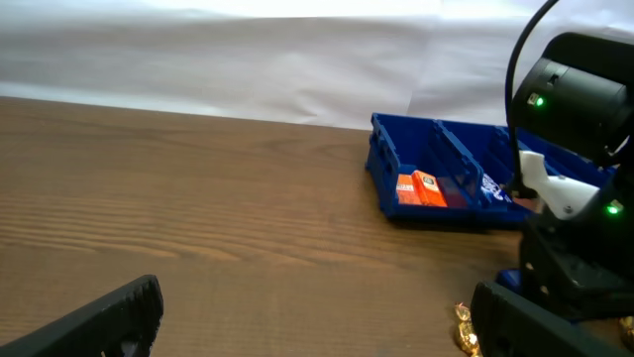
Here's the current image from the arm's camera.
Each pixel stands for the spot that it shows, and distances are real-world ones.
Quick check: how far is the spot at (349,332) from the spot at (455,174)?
Roughly 23.9 cm
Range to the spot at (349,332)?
Roughly 27.1 cm
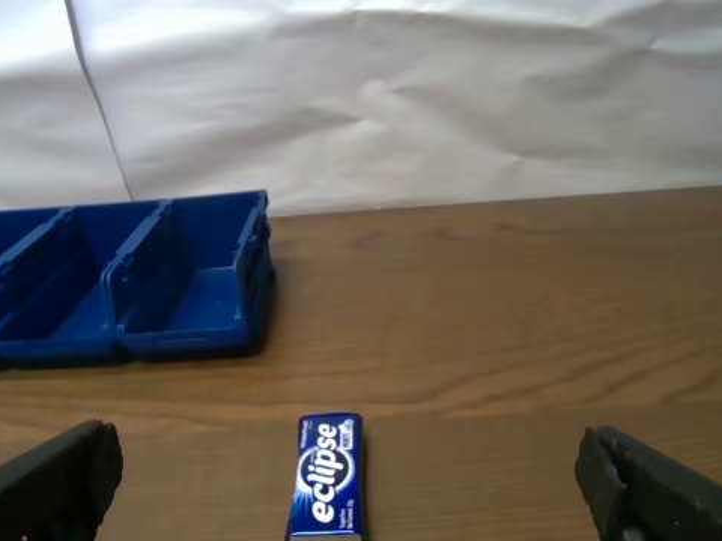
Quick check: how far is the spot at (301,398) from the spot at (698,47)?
Roughly 55.1 cm
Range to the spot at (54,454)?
Roughly 7.6 cm
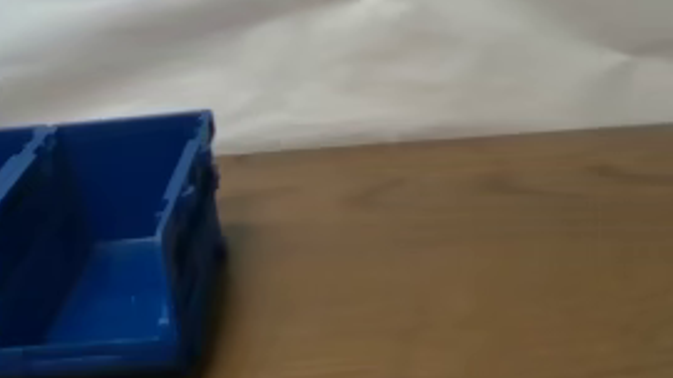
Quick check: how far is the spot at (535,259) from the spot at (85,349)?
Roughly 24.9 cm
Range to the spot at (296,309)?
Roughly 43.7 cm
